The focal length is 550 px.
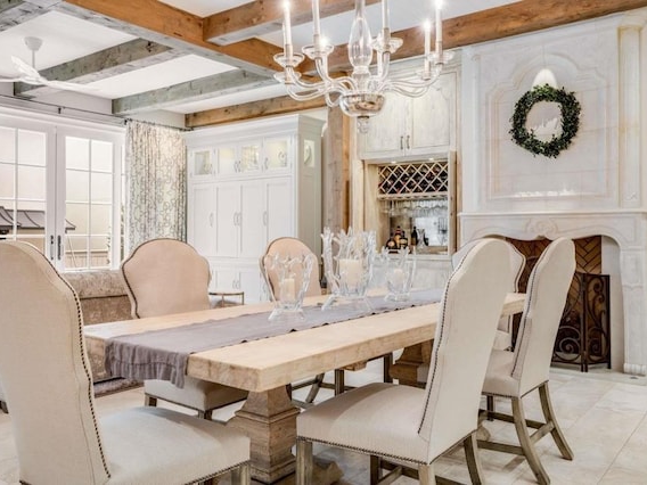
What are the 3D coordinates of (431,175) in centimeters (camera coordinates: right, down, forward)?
(111, -68, 565)

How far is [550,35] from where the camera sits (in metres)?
4.58

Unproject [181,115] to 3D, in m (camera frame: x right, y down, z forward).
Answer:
(-2.08, -1.87, 8.20)

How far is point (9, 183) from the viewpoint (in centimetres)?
637

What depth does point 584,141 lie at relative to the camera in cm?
445

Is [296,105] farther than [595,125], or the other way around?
[296,105]

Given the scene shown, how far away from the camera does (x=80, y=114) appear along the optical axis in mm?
6997

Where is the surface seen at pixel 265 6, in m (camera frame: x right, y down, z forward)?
(-0.42, -1.72, 4.03)

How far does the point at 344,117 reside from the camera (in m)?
5.79

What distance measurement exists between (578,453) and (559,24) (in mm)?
3267

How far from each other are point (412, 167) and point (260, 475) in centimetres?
415

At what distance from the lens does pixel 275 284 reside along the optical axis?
310cm

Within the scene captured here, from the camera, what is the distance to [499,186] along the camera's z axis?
4.87m

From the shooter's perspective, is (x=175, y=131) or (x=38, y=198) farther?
(x=175, y=131)

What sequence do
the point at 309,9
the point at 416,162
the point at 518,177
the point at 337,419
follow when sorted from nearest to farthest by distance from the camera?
the point at 337,419
the point at 309,9
the point at 518,177
the point at 416,162

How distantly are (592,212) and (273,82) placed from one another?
10.8ft

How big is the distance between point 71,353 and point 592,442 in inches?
103

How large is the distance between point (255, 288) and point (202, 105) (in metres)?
2.78

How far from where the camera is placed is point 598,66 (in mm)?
4371

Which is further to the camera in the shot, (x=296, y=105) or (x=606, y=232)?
(x=296, y=105)

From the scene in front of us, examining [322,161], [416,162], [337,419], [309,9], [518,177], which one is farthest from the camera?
[322,161]

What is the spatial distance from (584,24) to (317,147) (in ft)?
10.7

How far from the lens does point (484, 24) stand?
4530mm
